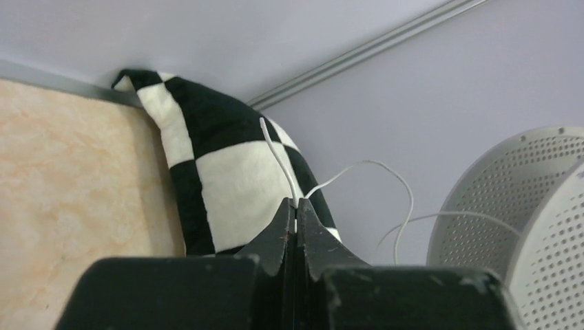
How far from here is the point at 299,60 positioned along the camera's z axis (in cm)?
66.8

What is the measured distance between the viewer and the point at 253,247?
85 mm

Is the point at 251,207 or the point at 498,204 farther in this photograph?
the point at 251,207

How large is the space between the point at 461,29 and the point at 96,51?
71.6 centimetres

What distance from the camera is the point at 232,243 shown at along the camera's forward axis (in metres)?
0.410

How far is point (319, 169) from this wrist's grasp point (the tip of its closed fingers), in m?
0.611

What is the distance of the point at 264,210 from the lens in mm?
426

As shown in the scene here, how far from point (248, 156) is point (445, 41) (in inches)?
21.39

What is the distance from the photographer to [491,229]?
0.645 feet

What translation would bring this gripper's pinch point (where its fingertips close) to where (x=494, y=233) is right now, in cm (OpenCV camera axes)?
(13.1, 2.6, 4.7)

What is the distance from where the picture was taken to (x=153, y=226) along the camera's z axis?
0.432 m

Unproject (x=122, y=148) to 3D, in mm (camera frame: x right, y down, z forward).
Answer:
(-256, -24, 435)

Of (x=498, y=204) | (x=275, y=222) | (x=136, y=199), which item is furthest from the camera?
(x=136, y=199)

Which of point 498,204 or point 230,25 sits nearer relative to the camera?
point 498,204

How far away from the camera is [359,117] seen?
0.730 metres

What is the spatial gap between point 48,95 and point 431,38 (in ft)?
2.388

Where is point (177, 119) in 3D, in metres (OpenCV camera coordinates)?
(-0.188, -0.071, 0.467)

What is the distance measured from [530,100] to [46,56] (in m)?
0.857

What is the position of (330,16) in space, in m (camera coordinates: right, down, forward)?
(0.061, -0.275, 0.545)

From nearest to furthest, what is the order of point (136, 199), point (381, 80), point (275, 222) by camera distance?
point (275, 222) → point (136, 199) → point (381, 80)

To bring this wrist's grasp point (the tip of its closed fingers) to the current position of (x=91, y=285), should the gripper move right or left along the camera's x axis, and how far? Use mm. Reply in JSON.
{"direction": "left", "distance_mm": 22}

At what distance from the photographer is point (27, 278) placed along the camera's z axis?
0.273 meters

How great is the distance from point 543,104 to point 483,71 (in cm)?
13.7

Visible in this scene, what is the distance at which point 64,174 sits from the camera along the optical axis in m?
0.341

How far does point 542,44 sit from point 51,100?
2.899 feet

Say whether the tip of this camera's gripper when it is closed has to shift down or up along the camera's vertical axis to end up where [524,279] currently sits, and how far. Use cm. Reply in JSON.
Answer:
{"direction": "down", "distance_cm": 3.6}

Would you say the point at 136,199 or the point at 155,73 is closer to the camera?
the point at 136,199
